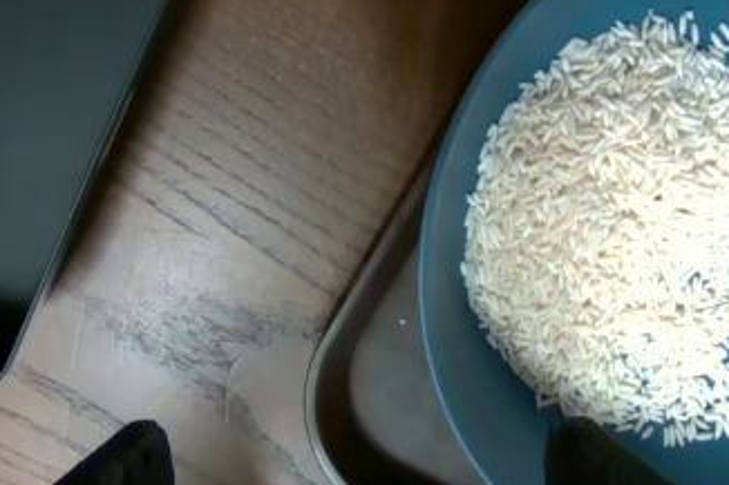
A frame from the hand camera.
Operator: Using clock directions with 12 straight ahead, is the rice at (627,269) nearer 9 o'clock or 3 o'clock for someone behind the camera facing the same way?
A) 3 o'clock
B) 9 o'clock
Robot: A
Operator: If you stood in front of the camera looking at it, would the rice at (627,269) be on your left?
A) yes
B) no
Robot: A
